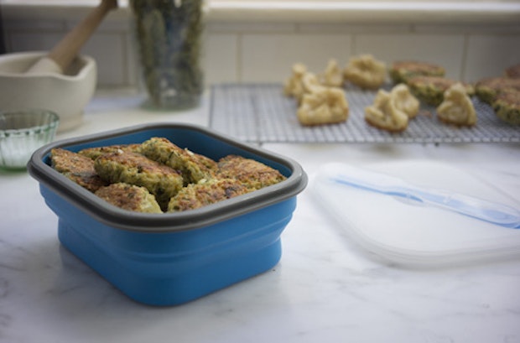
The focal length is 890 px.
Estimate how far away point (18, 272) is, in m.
0.70
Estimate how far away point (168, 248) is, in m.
0.64
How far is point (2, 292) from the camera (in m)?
0.68
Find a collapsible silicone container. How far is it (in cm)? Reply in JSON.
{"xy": [171, 236], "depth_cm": 63.5}
